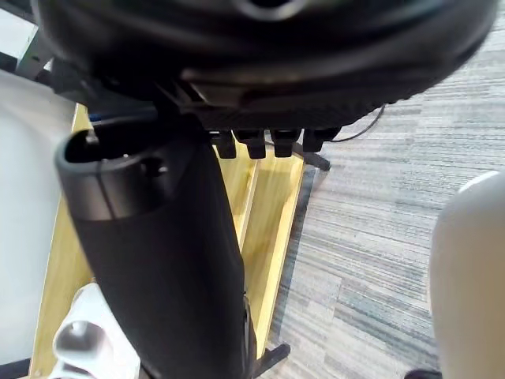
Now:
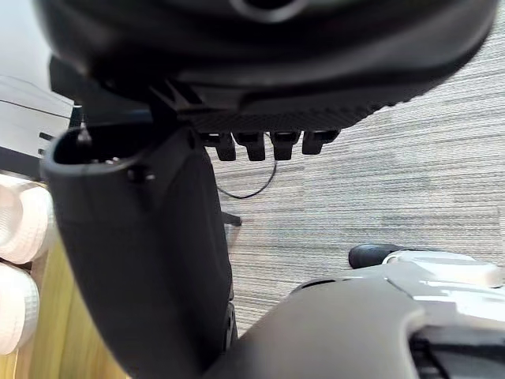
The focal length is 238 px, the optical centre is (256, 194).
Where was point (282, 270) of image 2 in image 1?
[367, 221]
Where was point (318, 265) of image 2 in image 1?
[412, 224]
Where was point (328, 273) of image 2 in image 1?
[423, 234]
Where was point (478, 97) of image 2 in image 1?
out of view
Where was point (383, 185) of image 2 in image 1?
out of view
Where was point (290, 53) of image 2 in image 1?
on the gripper
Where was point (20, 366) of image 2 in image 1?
hidden
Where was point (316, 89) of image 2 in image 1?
on the gripper
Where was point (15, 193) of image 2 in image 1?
hidden
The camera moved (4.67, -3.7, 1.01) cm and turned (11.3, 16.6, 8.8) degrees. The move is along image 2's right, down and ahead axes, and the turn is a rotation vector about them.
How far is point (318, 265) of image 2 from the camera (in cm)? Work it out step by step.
In image 1: (412, 224)
Lens distortion: small
With the camera's turn undone = (412, 224) rotated by (-11.3, -16.6, -8.8) degrees = (336, 249)
Parallax in x = 336 − 318 = 18 px
Pixels from centre = 336 − 256 = 80 px
Depth = (focal length × move right − pixels from centre × move ahead) / parallax = (238 × 4.67 − 80 × 1.01) / 18 = (1111.46 − 80.8) / 18 = 1030.66 / 18 = 57.3 cm
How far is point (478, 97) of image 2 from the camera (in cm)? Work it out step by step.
In image 1: out of view, so can't triangulate
Depth by eye ≈ 51.4 cm
